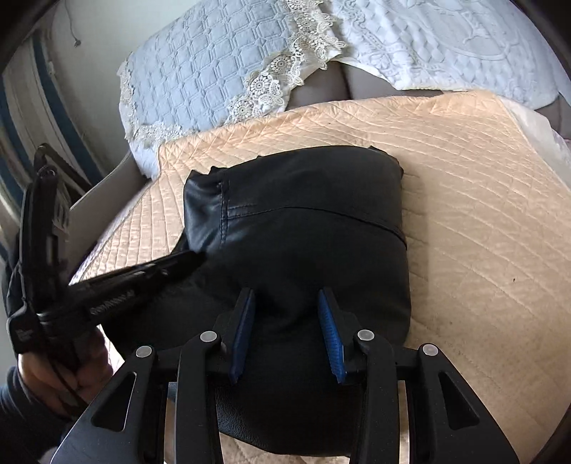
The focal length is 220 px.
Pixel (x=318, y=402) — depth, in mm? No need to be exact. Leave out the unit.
89
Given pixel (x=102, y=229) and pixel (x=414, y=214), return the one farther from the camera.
pixel (x=102, y=229)
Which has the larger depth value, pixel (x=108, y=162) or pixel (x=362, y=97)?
pixel (x=108, y=162)
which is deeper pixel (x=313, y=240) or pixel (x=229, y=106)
pixel (x=229, y=106)
